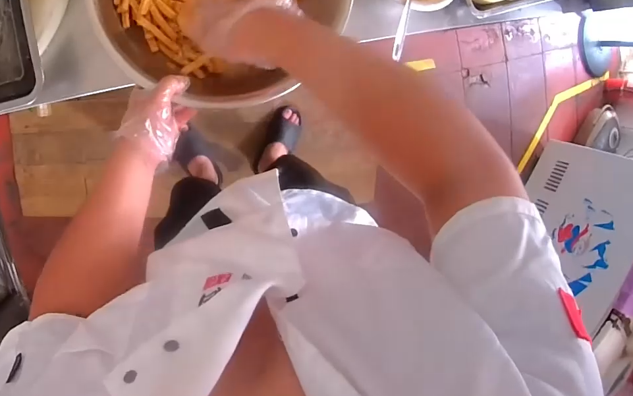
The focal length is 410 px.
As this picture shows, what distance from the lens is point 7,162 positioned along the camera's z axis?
1.27 m

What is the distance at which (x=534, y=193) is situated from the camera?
192.7cm

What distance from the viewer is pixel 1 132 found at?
1.23 metres

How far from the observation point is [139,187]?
478 mm

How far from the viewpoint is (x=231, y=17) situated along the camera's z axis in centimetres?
37.0

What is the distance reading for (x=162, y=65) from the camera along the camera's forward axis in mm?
593

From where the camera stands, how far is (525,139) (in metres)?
2.04
